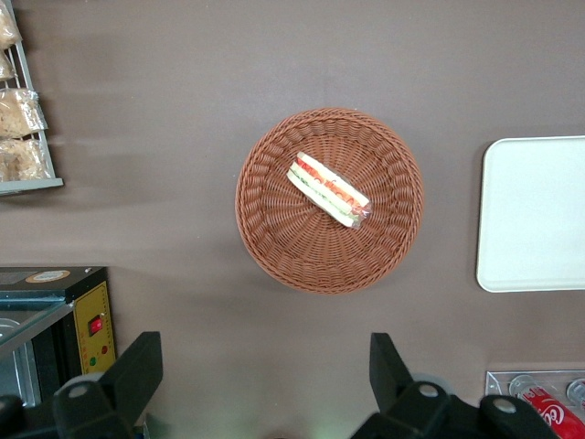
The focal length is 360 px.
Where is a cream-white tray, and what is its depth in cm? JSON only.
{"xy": [535, 214], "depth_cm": 60.7}
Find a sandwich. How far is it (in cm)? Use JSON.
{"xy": [330, 189], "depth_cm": 50.8}
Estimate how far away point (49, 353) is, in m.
0.526
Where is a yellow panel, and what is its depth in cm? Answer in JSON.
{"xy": [91, 324], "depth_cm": 59.1}
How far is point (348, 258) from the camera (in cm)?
61.2
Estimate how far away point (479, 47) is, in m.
0.561
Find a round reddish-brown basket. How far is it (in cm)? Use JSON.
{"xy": [275, 247], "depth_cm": 60.4}
